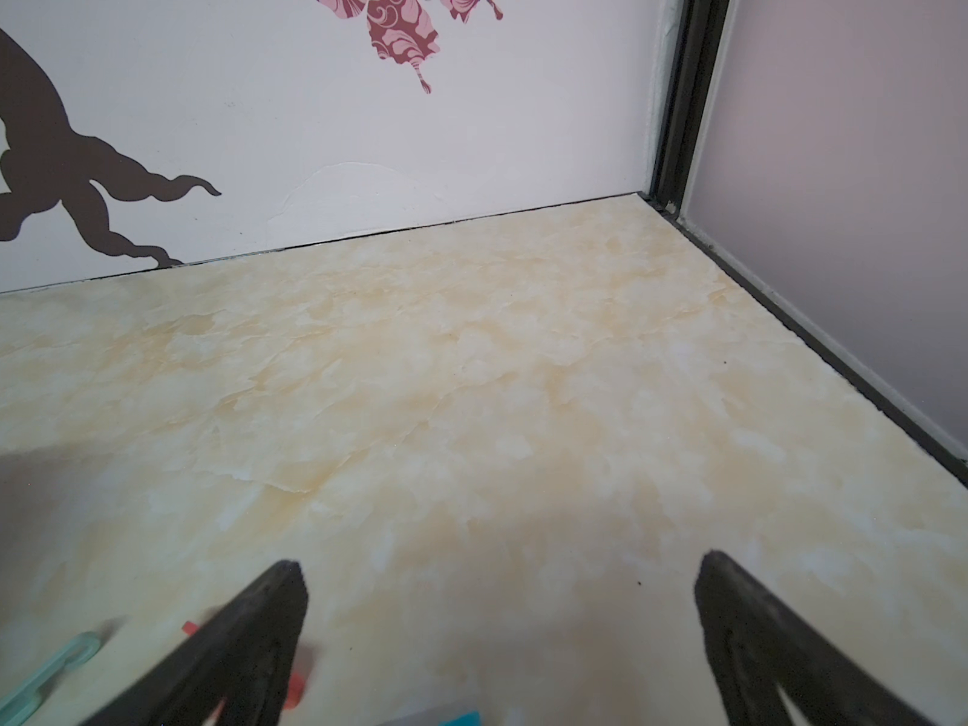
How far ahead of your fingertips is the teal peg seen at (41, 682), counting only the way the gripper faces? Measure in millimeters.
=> 25 mm.
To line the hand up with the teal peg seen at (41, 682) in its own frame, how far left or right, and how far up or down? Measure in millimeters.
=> 183 mm to the left, then 92 mm down.
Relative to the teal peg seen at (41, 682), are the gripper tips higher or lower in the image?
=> Higher.
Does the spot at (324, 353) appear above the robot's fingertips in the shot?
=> Yes.
